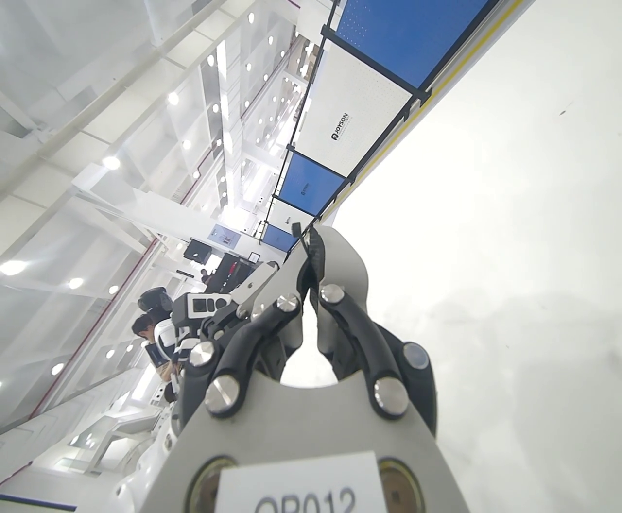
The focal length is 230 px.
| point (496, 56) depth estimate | 0.282m |
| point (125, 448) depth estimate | 5.375m |
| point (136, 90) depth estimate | 4.767m |
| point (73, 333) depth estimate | 5.477m |
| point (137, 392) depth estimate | 6.078m |
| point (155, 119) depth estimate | 5.315m |
